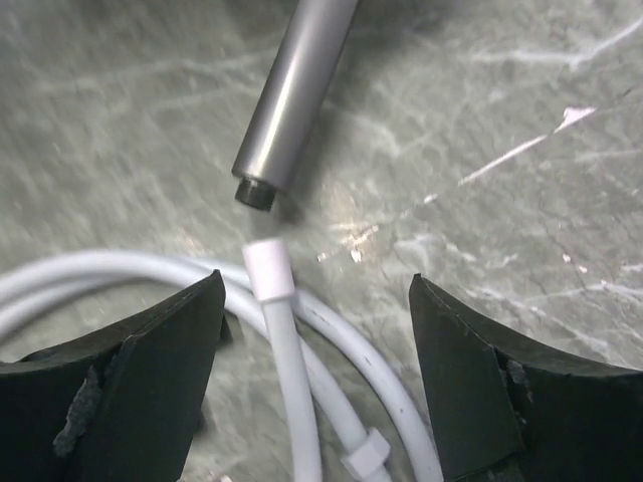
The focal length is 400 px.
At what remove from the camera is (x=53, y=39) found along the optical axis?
27.5cm

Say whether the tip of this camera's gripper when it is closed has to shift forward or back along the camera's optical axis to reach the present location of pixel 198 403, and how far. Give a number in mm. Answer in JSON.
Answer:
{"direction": "back", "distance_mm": 27}

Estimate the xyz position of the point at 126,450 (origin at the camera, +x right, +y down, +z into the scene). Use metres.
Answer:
(-0.041, 0.043, 0.080)

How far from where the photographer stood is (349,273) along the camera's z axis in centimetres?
23.2

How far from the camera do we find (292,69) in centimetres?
20.0

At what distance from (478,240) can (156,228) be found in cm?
19.5

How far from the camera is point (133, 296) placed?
0.236 meters

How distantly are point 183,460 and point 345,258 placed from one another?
5.61 inches

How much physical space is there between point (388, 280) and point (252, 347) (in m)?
0.087

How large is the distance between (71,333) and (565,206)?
303 millimetres

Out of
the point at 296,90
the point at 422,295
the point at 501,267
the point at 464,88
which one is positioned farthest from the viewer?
the point at 464,88

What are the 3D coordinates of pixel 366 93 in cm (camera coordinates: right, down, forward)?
(2.4, -9.4, 25.4)

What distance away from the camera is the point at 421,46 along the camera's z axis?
25.9cm

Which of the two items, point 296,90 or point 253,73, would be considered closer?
point 296,90

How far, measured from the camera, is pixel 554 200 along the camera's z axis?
234mm

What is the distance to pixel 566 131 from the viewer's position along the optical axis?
242mm

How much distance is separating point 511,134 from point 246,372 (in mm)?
214

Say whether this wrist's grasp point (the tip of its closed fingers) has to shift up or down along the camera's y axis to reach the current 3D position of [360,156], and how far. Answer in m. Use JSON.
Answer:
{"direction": "up", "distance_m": 0.070}

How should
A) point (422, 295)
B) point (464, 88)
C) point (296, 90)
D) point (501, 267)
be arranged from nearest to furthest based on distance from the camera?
point (422, 295) → point (296, 90) → point (501, 267) → point (464, 88)

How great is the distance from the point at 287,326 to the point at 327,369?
0.035 m

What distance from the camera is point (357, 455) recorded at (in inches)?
7.87

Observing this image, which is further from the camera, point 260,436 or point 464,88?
point 464,88

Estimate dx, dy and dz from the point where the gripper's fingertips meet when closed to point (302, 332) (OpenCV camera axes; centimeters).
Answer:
(-1.0, 3.5, 7.8)

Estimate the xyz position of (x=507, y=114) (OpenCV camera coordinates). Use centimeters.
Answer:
(11.2, -7.8, 24.6)

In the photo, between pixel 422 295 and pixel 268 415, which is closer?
pixel 422 295

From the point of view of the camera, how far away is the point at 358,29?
10.39 inches

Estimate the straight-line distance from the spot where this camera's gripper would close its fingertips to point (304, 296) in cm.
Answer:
7.3
